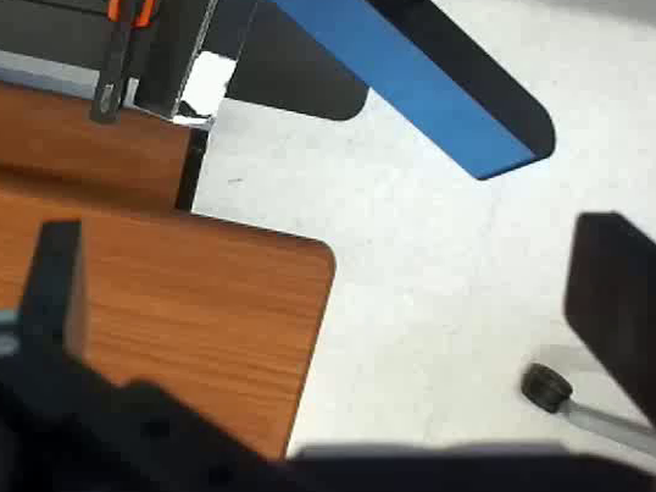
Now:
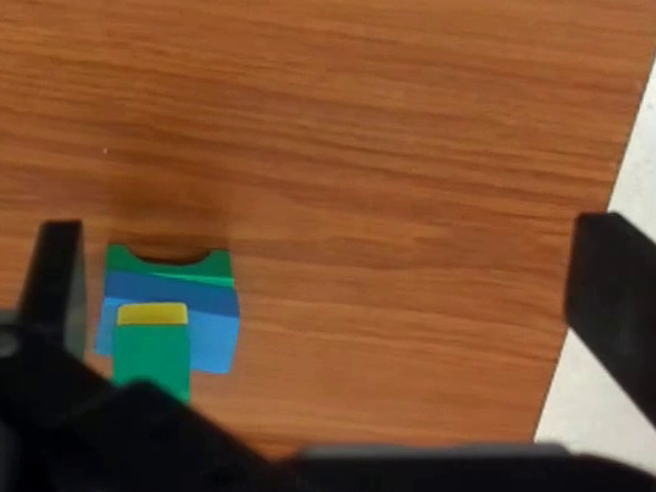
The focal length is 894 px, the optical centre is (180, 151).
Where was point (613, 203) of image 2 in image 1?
[457, 366]
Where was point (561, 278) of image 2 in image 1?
[269, 438]
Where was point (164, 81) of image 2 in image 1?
[5, 286]
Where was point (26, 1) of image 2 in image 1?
out of view
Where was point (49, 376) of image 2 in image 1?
on the gripper
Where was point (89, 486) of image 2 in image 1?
on the gripper
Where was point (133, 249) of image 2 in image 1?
out of view
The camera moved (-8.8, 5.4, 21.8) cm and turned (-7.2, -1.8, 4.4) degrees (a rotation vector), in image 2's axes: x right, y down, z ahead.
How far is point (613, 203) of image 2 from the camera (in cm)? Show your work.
Match in image 1: (457, 366)
Lens distortion: small
Without the rotation = (457, 366) rotated by (7.2, 1.8, -4.4) degrees = (493, 229)
Parallax in x = 493 - 613 = -120 px
Pixels from centre = 493 - 180 = 313 px
Depth = (focal length * move right - pixels from centre * move ahead) / parallax = (894 * (-8.8) - 313 * 21.8) / (-120) = (-7867.2 - 6823.4) / (-120) = -14690.6 / (-120) = 122.4 cm
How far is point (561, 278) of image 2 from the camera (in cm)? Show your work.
Match in image 1: (269, 438)
Lens distortion: small
Without the rotation = (269, 438) rotated by (7.2, 1.8, -4.4) degrees = (311, 311)
Parallax in x = 311 - 561 = -250 px
Pixels from centre = 311 - 180 = 131 px
Depth = (focal length * move right - pixels from centre * move ahead) / parallax = (894 * (-8.8) - 131 * 21.8) / (-250) = (-7867.2 - 2855.8) / (-250) = -10723 / (-250) = 42.9 cm
